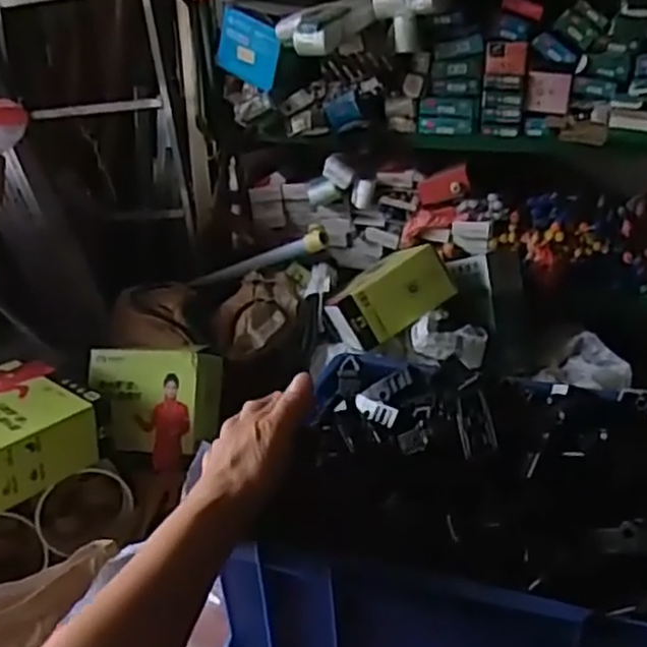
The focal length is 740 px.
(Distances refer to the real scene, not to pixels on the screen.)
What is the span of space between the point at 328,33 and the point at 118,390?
0.840 meters

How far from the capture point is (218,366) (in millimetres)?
1558

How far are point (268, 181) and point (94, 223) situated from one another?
1.506ft

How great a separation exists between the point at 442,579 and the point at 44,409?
991mm

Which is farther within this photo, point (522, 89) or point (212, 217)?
point (212, 217)

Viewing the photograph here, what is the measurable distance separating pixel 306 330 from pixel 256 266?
22.1 cm

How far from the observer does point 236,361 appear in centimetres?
158.1

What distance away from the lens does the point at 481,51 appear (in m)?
1.634

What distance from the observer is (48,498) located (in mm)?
1372

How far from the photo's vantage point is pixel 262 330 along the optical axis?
64.59 inches

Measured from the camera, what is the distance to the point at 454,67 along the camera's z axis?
1.669 metres

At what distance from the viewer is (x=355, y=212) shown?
6.156ft

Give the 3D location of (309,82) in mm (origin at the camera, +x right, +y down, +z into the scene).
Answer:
(-32, -554, 1737)

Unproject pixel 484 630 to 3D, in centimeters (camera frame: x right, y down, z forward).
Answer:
(9.6, 18.3, 43.6)

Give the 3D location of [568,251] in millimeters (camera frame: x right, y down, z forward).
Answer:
(559, -163, 1706)

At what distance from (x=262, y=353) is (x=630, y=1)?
3.381ft

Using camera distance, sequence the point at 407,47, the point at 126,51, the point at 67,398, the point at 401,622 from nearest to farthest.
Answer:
the point at 401,622 → the point at 67,398 → the point at 407,47 → the point at 126,51

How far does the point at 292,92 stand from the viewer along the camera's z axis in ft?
5.718

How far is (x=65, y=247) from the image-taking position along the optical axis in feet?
6.220

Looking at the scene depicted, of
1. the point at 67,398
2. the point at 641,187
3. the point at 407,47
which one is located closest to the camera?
the point at 67,398

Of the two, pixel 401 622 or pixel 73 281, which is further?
pixel 73 281

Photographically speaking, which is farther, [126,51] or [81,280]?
[126,51]
